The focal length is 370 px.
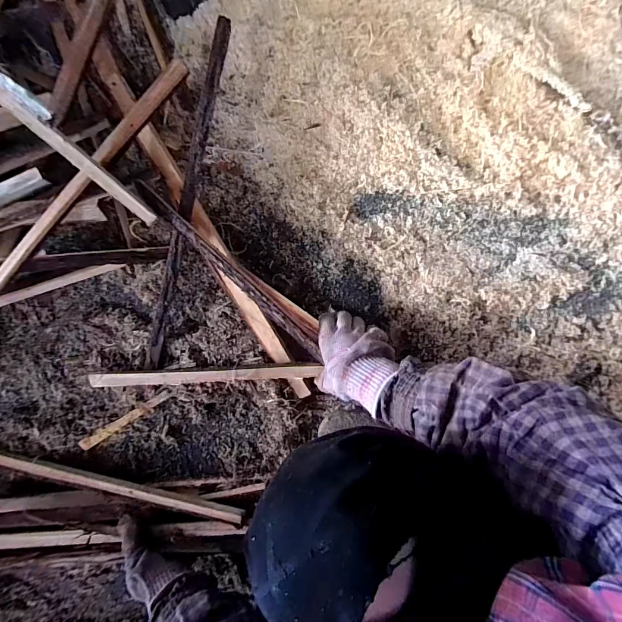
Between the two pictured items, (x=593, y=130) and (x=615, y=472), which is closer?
(x=615, y=472)

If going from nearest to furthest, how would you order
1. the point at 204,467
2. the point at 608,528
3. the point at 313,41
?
the point at 608,528 → the point at 313,41 → the point at 204,467

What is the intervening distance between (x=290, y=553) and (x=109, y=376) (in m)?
0.433

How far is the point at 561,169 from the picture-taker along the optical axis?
484 millimetres

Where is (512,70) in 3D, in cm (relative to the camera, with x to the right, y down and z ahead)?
(27.0, -32.2, 48.9)

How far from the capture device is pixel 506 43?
47.9cm

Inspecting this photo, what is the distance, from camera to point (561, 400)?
264 millimetres

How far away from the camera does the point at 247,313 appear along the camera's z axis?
1.628 ft

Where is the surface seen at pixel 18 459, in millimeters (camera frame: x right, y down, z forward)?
(-439, 224, 548)

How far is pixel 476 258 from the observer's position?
0.504 metres

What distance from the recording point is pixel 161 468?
1.784 feet

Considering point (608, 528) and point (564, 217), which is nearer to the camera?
point (608, 528)

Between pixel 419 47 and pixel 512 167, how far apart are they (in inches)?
8.07

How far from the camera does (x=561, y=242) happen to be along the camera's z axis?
0.495m

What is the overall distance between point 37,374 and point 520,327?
712 millimetres

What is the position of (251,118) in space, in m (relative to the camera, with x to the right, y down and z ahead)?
(-0.083, -0.269, 0.508)

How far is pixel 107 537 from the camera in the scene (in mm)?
500

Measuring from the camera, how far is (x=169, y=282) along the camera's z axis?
49.0 centimetres

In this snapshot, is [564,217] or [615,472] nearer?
[615,472]

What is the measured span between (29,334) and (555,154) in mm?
796

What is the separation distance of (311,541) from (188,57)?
581mm

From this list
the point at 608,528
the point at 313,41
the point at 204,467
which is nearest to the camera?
the point at 608,528

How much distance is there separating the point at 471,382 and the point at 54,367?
583mm
